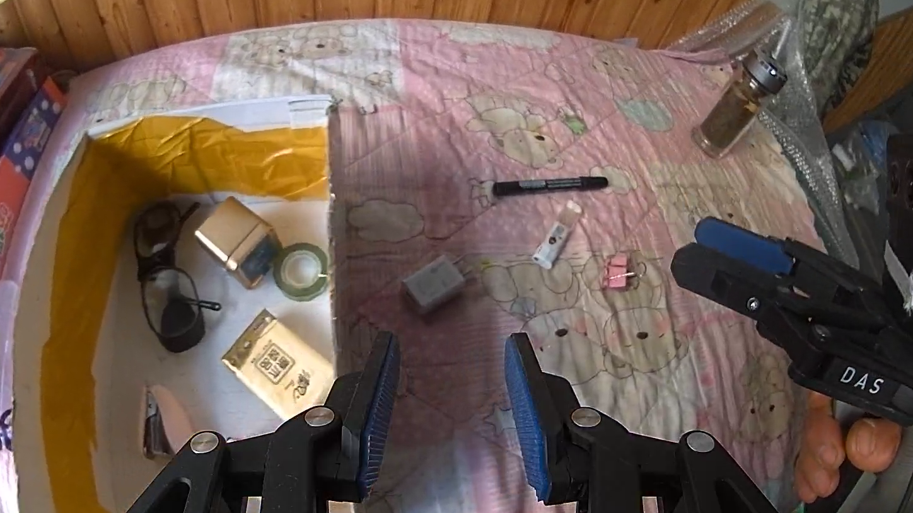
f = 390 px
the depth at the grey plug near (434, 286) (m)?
Roughly 0.297m
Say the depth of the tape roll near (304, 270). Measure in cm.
Roughly 29.7cm
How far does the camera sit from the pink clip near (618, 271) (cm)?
Roughly 34.6cm
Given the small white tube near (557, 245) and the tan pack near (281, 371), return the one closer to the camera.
The tan pack
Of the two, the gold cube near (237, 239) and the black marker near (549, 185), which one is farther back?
The black marker
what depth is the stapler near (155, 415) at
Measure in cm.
Roughly 20.3cm
